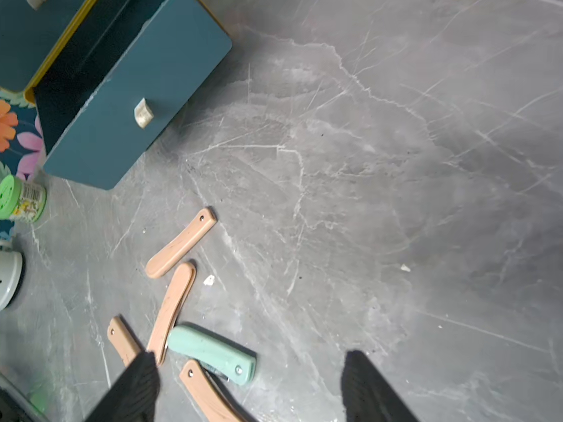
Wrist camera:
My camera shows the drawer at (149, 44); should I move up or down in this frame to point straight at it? Up
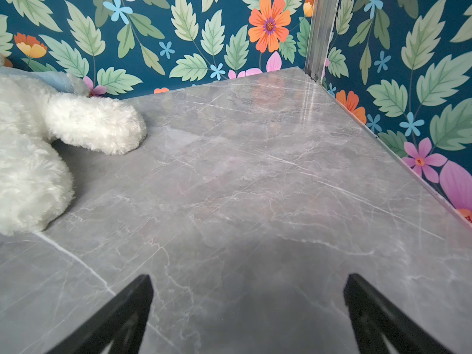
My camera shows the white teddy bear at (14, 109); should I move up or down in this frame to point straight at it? Up
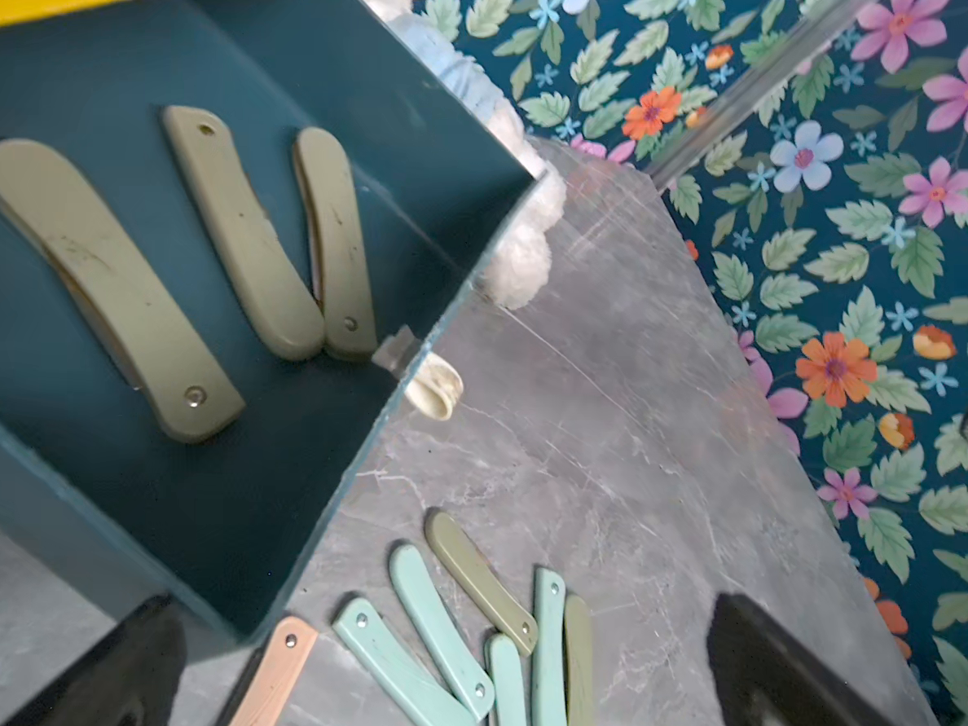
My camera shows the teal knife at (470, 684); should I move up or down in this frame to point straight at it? Down
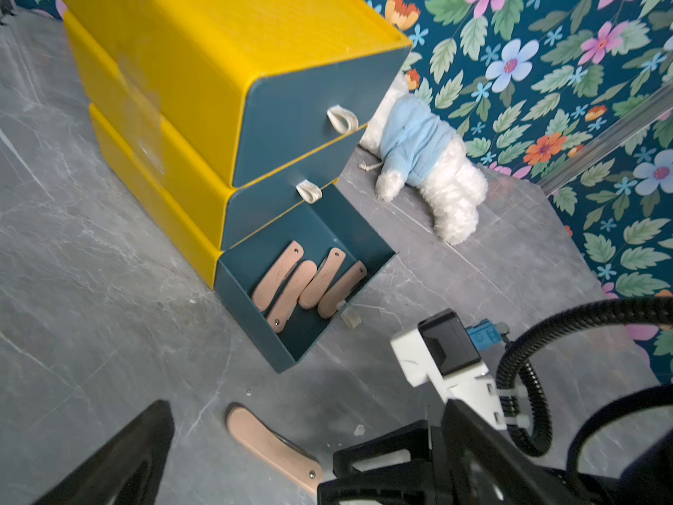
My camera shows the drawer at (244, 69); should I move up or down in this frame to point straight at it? Up
